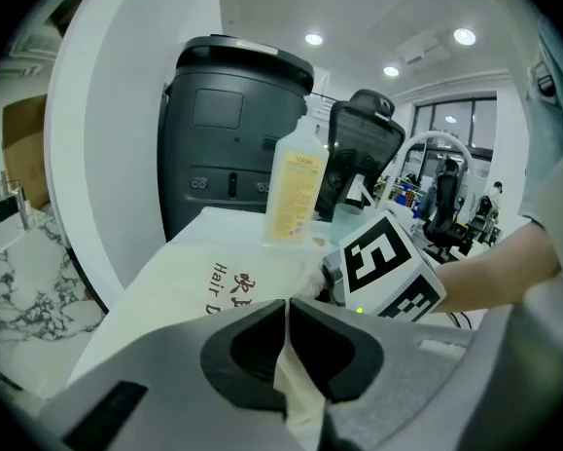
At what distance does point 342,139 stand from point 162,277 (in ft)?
3.07

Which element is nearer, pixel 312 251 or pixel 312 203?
pixel 312 203

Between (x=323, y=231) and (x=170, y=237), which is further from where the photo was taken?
(x=170, y=237)

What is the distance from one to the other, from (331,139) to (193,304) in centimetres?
90.2

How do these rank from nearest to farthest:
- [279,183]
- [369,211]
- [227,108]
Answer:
[279,183] → [369,211] → [227,108]

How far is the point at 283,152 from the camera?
23.7 cm

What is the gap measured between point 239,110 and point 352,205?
30.53 inches

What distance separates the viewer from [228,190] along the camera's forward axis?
1.645 feet

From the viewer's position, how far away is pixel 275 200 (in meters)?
0.28

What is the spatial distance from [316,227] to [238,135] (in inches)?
15.25

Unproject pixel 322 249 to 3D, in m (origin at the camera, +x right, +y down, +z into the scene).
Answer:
(0.100, 0.060, 0.349)

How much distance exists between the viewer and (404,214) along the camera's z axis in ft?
1.01

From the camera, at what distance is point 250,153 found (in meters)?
0.47

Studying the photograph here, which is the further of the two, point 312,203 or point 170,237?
point 170,237

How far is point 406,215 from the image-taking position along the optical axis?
0.31 metres

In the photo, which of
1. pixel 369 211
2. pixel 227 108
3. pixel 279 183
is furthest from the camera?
pixel 227 108

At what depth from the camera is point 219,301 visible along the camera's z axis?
136mm

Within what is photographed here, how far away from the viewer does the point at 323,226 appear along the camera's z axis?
420 mm

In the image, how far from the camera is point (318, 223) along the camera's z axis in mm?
424

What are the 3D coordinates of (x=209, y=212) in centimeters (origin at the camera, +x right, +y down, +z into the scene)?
(-19.2, -3.4, 37.3)

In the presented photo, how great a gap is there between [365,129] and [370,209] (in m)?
0.66

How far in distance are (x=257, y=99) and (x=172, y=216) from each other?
1.663ft

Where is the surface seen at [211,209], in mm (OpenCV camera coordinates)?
(-192, -42, 382)
